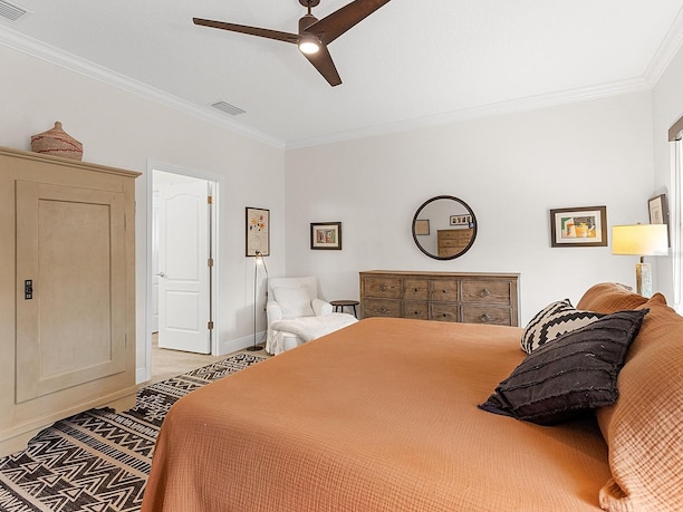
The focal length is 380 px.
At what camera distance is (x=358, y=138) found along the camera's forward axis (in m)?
4.89

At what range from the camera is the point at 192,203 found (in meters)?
4.65

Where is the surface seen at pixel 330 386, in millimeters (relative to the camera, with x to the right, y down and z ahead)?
(-42, 508, 1470)

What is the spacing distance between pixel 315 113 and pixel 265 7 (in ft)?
6.11

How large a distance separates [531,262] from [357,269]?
202 centimetres

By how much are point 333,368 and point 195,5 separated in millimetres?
2385

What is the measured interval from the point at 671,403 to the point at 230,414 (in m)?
1.14

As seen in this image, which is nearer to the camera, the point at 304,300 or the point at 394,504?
the point at 394,504

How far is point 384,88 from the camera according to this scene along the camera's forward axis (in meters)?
3.63

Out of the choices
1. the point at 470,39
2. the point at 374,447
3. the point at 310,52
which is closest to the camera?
the point at 374,447

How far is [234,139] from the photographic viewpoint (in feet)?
15.3

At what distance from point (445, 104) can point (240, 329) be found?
11.8 feet

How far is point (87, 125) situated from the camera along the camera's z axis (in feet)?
10.4

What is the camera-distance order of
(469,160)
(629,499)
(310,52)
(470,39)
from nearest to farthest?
(629,499) → (310,52) → (470,39) → (469,160)

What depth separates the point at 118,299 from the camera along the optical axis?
115 inches

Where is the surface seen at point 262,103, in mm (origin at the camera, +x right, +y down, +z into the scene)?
(-831, -1614, 3972)

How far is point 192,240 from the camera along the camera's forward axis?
4.67m

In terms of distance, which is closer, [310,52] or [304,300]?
[310,52]

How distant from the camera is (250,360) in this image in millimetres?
4261

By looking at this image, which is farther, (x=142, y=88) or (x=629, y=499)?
(x=142, y=88)

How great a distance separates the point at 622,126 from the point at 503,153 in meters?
1.04

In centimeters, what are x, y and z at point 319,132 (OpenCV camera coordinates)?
(-29, -163, 495)

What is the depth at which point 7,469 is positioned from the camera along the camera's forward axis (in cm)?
217
